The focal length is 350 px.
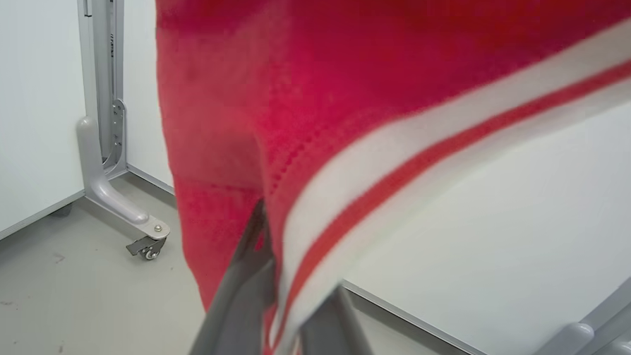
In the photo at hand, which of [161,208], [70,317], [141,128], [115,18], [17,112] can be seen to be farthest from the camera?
[161,208]

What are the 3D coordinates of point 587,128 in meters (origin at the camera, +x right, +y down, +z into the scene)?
(0.351, -0.063, 0.486)

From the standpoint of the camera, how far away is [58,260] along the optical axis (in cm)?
61.9

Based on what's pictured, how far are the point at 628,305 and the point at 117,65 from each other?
990mm

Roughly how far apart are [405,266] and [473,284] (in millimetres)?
113

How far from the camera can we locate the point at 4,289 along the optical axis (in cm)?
53.6

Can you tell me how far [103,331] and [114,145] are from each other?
0.420 metres

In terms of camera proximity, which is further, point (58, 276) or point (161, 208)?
point (161, 208)

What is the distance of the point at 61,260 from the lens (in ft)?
2.044

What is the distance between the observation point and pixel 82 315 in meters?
0.552

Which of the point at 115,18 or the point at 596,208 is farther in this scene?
the point at 115,18

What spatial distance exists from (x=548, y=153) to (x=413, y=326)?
18.28 inches

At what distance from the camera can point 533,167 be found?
0.528 meters

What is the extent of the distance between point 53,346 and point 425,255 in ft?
2.110

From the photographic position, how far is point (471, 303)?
2.126 ft

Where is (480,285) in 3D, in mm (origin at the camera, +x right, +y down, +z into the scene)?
(280, 186, 629)

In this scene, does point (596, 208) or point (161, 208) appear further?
point (161, 208)

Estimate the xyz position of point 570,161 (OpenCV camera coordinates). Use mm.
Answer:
(346, -21, 511)

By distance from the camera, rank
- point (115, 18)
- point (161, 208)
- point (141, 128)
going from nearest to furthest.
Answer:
1. point (115, 18)
2. point (141, 128)
3. point (161, 208)

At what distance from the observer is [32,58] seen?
18.27 inches

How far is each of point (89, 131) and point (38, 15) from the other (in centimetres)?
22.2

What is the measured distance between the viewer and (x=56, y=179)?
1.969 feet

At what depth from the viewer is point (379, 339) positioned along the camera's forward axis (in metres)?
0.724
